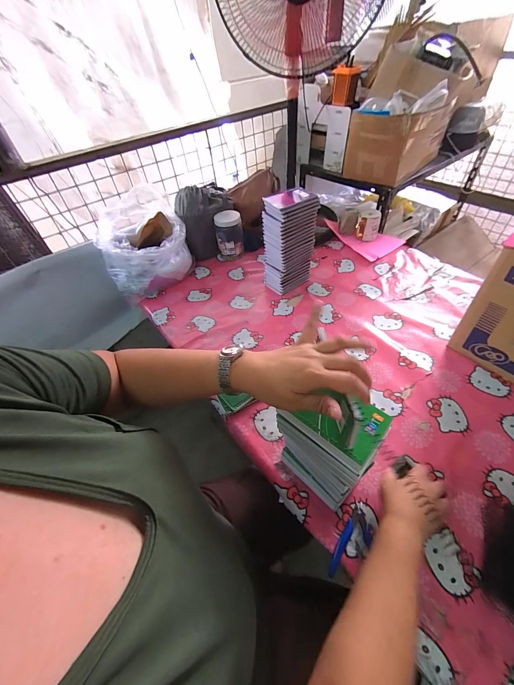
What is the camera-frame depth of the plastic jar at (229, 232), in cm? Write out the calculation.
Opposite edges: (226, 210), (233, 259)
Physical size across the line of sight ≈ 18.9 cm
Size in the image = √((233 − 226)² + (259 − 210)²) = 49 px
Focal length ≈ 290 px
Depth = focal length × physical size ÷ size in the image = 290 × 18.9 ÷ 49 = 111.9 cm
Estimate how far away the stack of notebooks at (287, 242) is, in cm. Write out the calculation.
Opposite edges: (295, 188), (280, 295)
Physical size across the line of sight ≈ 33.9 cm
Size in the image = √((295 − 280)² + (295 − 188)²) = 108 px
Depth = focal length × physical size ÷ size in the image = 290 × 33.9 ÷ 108 = 91.0 cm
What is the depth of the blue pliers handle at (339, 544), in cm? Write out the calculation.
Opposite edges: (352, 518), (329, 575)
Physical size across the line of sight ≈ 10.4 cm
Size in the image = √((352 − 329)² + (575 − 518)²) = 61 px
Depth = focal length × physical size ÷ size in the image = 290 × 10.4 ÷ 61 = 49.4 cm
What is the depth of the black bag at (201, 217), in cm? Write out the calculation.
Opposite edges: (204, 185), (204, 260)
Physical size across the line of sight ≈ 28.6 cm
Size in the image = 260 − 185 = 75 px
Depth = focal length × physical size ÷ size in the image = 290 × 28.6 ÷ 75 = 110.6 cm
